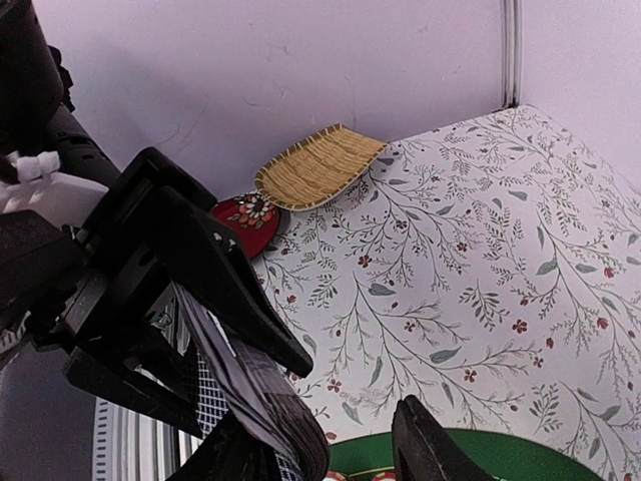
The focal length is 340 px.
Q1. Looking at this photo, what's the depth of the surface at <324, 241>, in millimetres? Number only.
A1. 473

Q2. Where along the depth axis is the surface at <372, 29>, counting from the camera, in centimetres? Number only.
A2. 50.1

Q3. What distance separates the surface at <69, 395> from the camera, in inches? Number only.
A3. 15.3

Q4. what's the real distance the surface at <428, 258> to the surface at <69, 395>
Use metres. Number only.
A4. 0.567

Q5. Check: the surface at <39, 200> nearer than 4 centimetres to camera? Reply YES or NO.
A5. NO

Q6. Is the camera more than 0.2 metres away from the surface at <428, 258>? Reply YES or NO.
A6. YES

